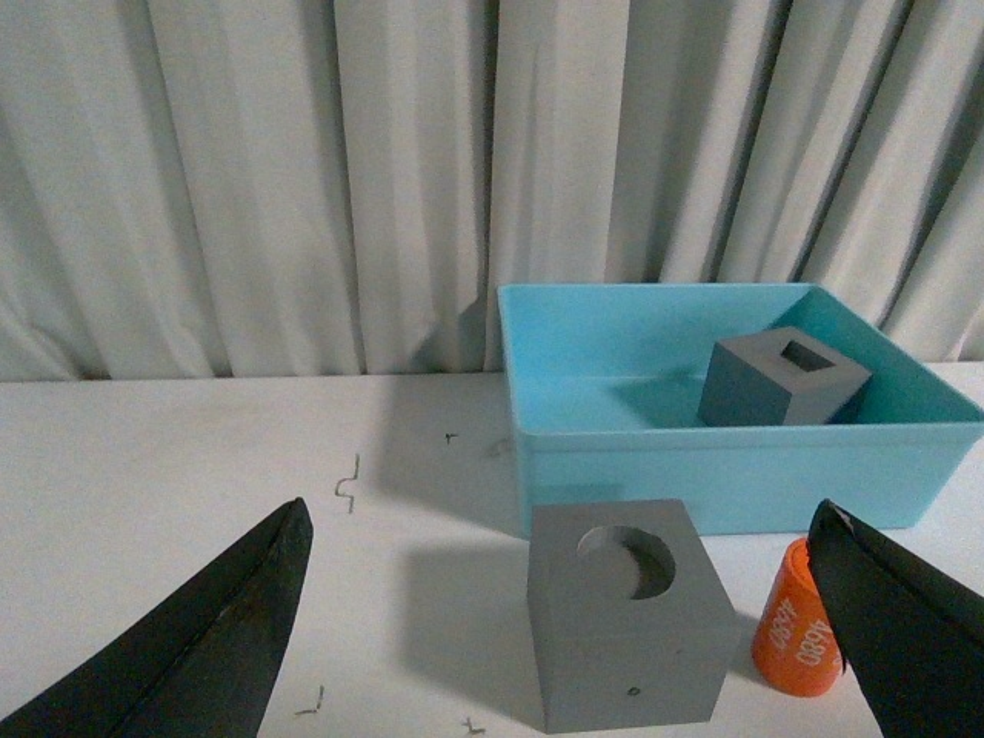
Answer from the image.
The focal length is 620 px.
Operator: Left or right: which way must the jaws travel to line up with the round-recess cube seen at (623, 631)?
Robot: right
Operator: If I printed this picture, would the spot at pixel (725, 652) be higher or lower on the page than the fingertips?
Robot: lower
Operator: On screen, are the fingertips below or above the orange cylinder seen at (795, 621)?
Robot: above
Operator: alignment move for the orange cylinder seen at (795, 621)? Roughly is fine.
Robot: right 15 centimetres, down 20 centimetres
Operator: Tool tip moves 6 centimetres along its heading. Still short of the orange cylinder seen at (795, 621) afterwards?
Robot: yes
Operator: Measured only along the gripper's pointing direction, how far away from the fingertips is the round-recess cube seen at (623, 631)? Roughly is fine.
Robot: 11 centimetres
